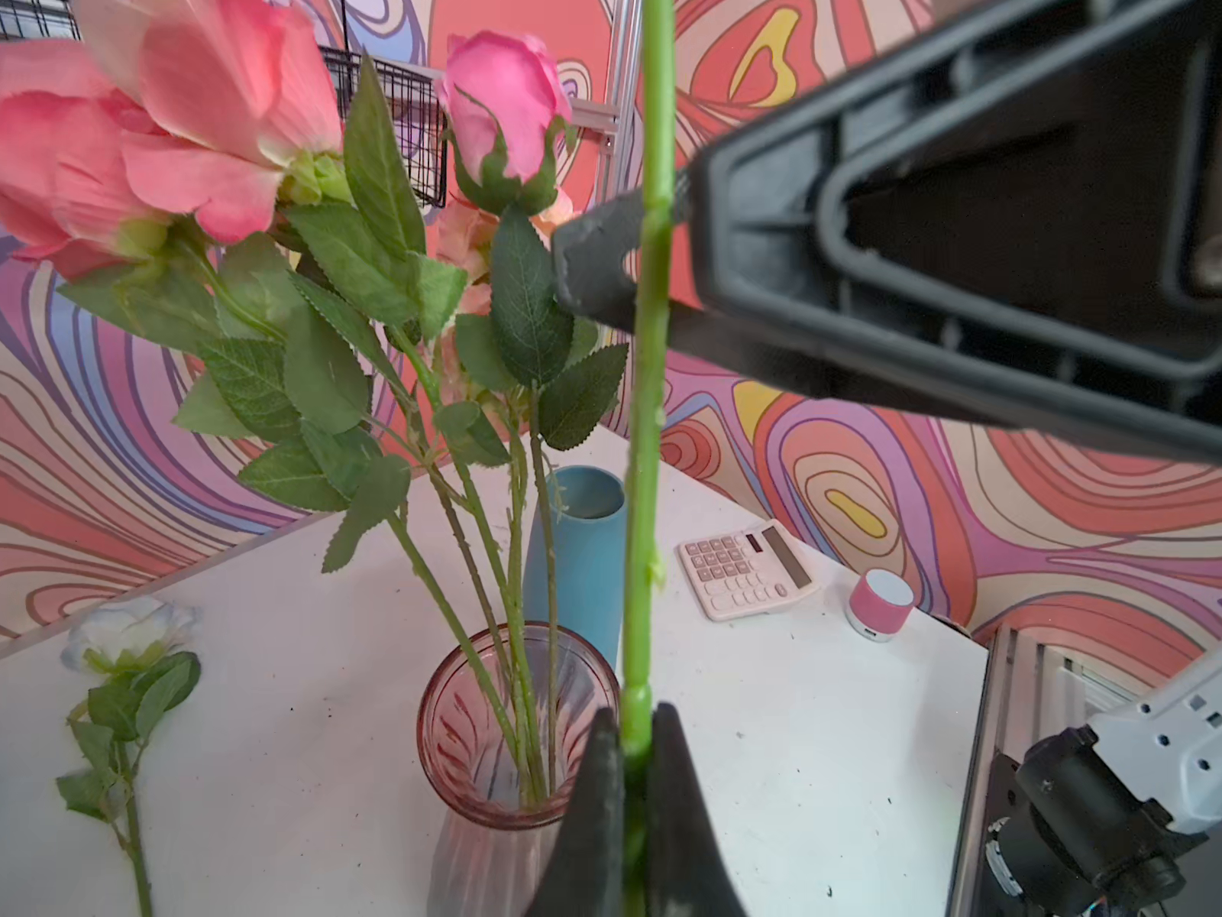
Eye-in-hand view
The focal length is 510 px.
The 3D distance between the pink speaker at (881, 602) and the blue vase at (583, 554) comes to 396 mm.
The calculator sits 645 mm from the camera.
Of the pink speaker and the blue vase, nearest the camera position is the blue vase.
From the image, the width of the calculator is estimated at 142 mm.
